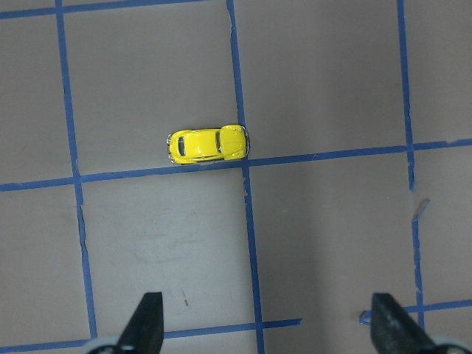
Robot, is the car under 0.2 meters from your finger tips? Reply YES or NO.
NO

